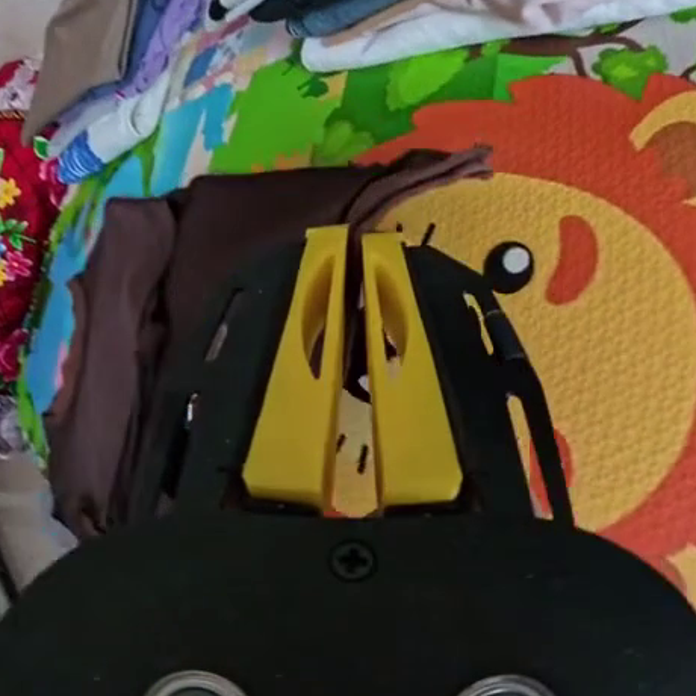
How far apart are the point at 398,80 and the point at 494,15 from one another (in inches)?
4.62

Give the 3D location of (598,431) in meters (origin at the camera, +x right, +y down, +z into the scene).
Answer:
(0.141, 0.055, 0.223)

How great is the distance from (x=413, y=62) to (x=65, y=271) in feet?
3.040

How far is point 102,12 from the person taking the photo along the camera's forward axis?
0.554 metres

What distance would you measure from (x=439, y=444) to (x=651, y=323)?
0.210 metres

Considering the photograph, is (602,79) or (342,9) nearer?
(602,79)

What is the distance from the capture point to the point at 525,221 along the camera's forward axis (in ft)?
0.861

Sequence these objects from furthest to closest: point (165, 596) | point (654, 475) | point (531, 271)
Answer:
1. point (531, 271)
2. point (654, 475)
3. point (165, 596)

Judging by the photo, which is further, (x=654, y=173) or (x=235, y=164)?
(x=235, y=164)

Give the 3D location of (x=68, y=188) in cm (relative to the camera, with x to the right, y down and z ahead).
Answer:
(-80.1, -40.7, 100.3)

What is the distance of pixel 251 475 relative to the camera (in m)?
0.068

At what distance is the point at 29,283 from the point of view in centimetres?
98.9

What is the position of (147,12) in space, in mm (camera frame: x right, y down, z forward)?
(-390, -599, 578)

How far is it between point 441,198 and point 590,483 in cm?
22.2

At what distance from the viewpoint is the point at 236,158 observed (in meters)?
0.495

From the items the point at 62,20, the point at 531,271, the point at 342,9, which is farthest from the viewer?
the point at 62,20

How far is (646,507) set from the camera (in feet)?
0.659

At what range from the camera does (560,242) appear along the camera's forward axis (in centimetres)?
24.6

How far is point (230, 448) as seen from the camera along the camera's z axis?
2.78 inches

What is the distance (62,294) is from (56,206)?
0.341 metres

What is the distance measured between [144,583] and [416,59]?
425mm

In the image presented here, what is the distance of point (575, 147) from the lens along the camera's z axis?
24.2cm

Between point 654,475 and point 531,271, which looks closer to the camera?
point 654,475
